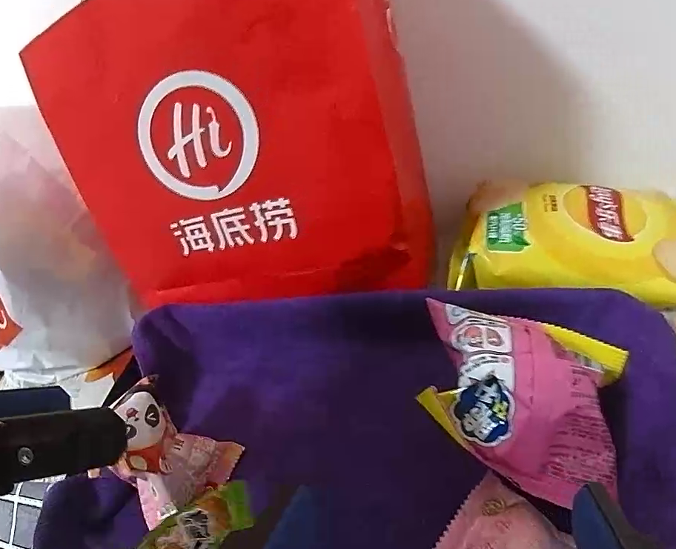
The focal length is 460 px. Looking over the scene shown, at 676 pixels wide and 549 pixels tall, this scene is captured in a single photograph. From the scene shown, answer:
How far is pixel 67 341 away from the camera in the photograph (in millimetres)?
353

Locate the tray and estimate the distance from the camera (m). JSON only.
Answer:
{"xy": [323, 369], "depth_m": 0.283}

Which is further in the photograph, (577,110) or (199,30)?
(577,110)

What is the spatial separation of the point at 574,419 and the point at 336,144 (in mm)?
179

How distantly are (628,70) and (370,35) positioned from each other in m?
0.204

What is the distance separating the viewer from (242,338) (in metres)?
0.316

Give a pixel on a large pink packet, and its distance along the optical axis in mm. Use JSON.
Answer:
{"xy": [523, 398], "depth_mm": 159}

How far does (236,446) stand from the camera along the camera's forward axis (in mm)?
251

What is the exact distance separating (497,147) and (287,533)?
0.318 meters

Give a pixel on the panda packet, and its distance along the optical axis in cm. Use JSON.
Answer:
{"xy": [153, 437], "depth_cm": 21.4}

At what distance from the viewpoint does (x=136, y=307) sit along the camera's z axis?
1.249 ft

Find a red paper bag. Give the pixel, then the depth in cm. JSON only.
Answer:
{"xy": [227, 110], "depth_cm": 24.2}

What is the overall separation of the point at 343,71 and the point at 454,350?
0.478 feet

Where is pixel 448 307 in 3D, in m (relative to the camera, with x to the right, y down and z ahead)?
(0.051, 0.015, 0.206)

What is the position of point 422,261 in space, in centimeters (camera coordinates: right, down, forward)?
(5.4, -0.9, 28.9)

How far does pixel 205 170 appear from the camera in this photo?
270mm

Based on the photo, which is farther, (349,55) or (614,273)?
(614,273)

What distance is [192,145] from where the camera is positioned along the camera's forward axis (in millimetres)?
261

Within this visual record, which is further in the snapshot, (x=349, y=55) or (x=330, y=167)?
(x=330, y=167)

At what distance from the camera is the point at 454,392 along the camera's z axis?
0.175 meters

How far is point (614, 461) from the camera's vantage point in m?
0.159
